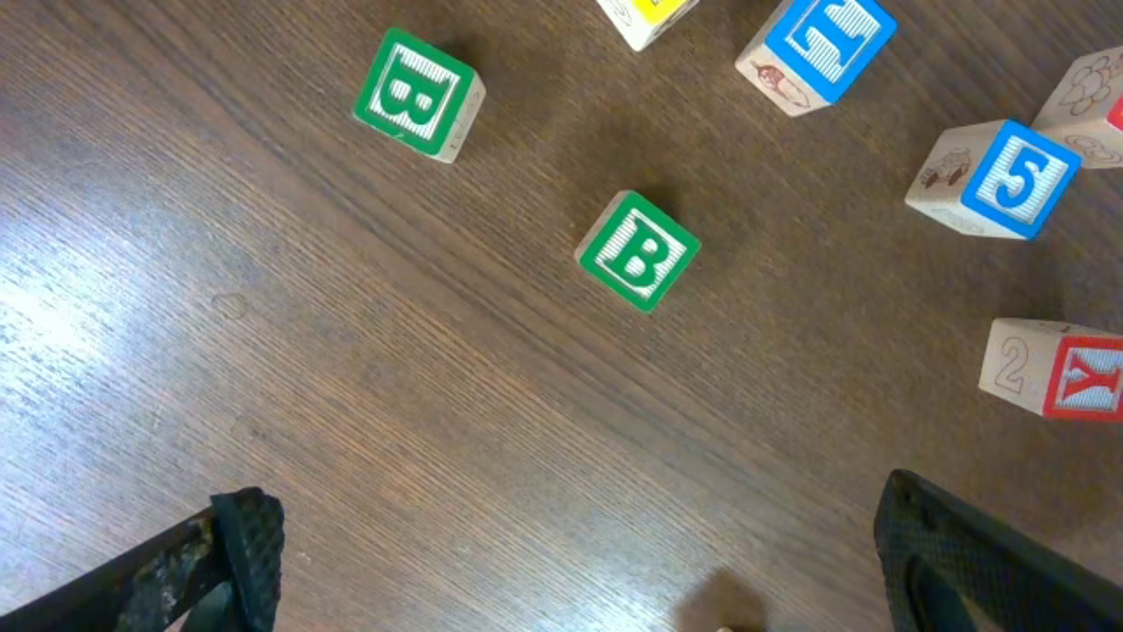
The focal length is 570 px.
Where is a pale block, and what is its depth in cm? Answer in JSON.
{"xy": [1050, 360], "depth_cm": 19.9}
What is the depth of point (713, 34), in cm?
20.4
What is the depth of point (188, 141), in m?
0.21
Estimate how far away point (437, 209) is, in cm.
21.5
